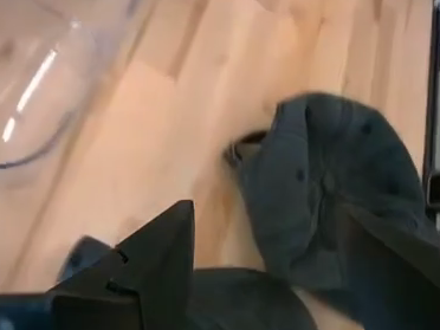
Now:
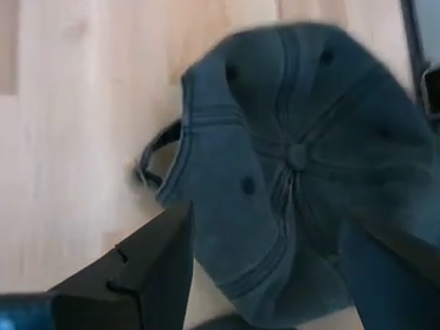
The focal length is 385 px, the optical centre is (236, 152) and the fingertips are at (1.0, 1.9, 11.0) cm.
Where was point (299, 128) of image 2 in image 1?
[336, 167]
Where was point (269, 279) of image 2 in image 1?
[292, 243]
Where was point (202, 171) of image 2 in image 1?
[275, 158]
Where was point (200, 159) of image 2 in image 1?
[276, 151]
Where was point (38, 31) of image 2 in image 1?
[199, 52]
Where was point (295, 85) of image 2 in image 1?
[341, 137]
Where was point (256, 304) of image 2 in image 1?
[277, 257]
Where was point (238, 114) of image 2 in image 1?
[305, 135]
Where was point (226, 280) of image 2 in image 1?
[263, 233]
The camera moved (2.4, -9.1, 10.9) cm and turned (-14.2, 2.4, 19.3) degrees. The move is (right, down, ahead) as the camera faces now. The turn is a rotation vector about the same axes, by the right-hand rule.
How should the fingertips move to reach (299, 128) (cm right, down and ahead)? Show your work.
Same point in image 1: (336, 167)
Lens distortion: small
Without the rotation = (336, 167) rotated by (14.2, -2.4, -19.3) degrees = (305, 40)
Disparity in y = 40 - 128 = -88 px
Pixels from centre = 40 - 152 = -112 px
Depth = (focal length * move down - pixels from centre * move ahead) / disparity = (385 * (-9.1) - (-112) * 10.9) / (-88) = (-3503.5 - (-1220.8)) / (-88) = -2282.7 / (-88) = 25.9 cm
Right of the camera = (x - centre x) * depth / focal length = (299 - 236) * 25.9 / 385 = 4.2 cm
Down from the camera = (y - centre y) * depth / focal length = (128 - 152) * 25.9 / 385 = -1.6 cm
Offset = (right, down, depth) - fingertips = (4.2, -1.6, 25.9) - (1.0, 1.9, 11.0) = (3.2, -3.5, 14.9) cm
Is that point where the fingertips would close? no
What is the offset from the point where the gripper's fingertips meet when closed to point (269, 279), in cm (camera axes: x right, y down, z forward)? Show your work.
Same point in image 1: (292, 243)
Lens distortion: small
Without the rotation = (292, 243) rotated by (14.2, -2.4, -19.3) degrees = (285, 127)
Disparity in y = 127 - 279 = -152 px
Pixels from centre = 127 - 152 = -25 px
Depth = (focal length * move down - pixels from centre * move ahead) / disparity = (385 * (-9.1) - (-25) * 10.9) / (-152) = (-3503.5 - (-272.5)) / (-152) = -3231 / (-152) = 21.3 cm
Right of the camera = (x - centre x) * depth / focal length = (269 - 236) * 21.3 / 385 = 1.8 cm
Down from the camera = (y - centre y) * depth / focal length = (279 - 152) * 21.3 / 385 = 7.0 cm
Offset = (right, down, depth) - fingertips = (1.8, 7.0, 21.3) - (1.0, 1.9, 11.0) = (0.8, 5.1, 10.3) cm
Is that point where the fingertips would close? no
